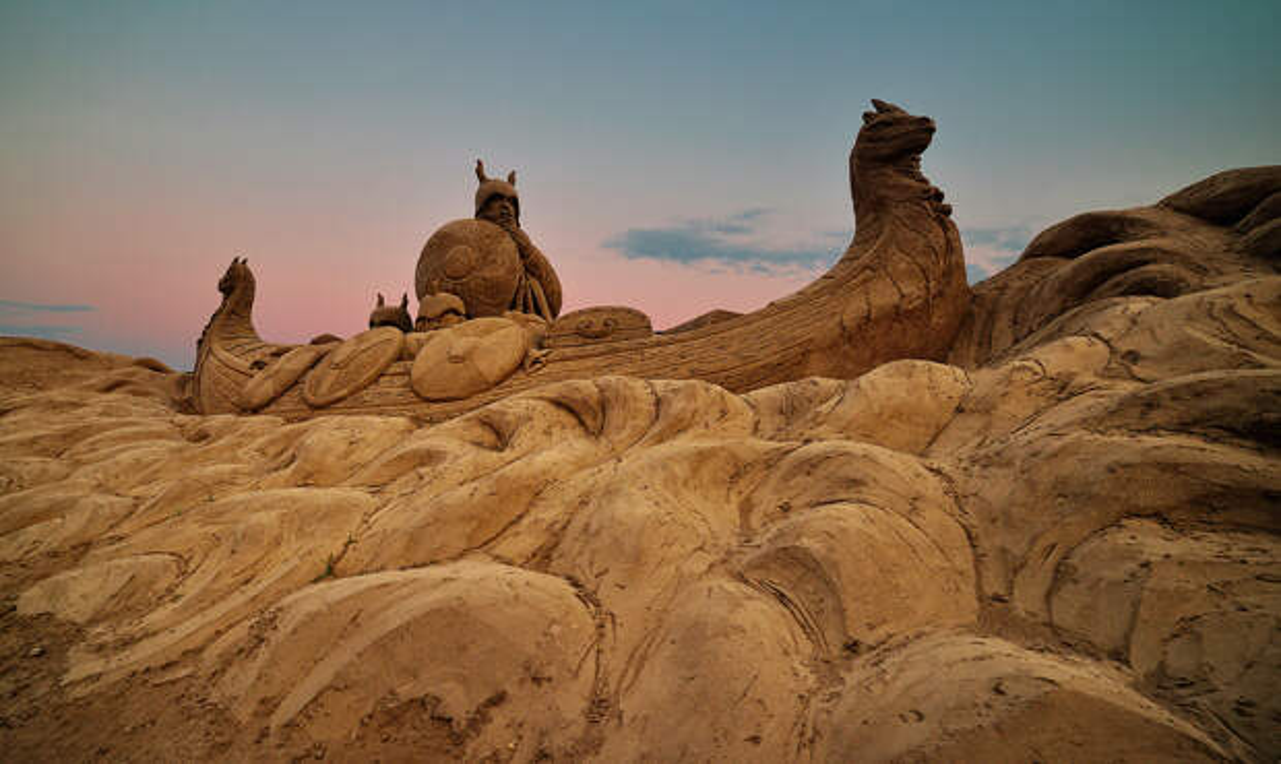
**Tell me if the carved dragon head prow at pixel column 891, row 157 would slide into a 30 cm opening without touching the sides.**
No.

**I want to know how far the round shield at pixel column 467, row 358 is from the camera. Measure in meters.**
The round shield at pixel column 467, row 358 sits about 4.087 m away.

